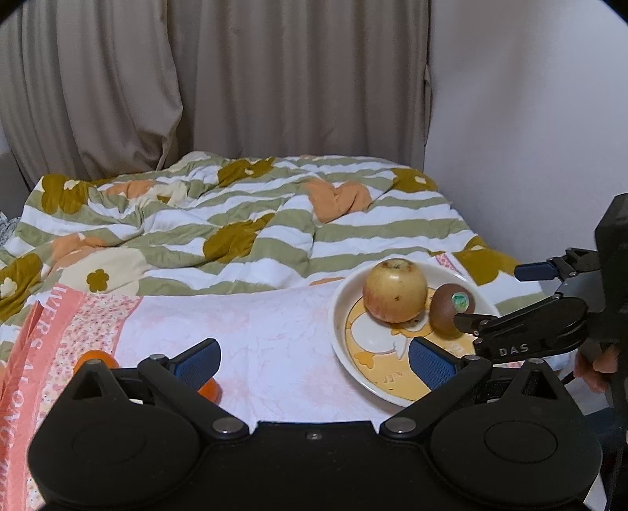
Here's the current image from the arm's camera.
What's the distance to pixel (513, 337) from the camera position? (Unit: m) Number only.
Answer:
0.158
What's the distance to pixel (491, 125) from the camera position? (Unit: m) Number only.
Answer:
0.768
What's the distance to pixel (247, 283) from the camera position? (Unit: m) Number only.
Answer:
0.584
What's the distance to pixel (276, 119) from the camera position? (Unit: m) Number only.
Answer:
1.214
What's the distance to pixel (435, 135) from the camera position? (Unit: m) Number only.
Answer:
1.118
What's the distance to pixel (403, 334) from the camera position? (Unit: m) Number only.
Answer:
0.310
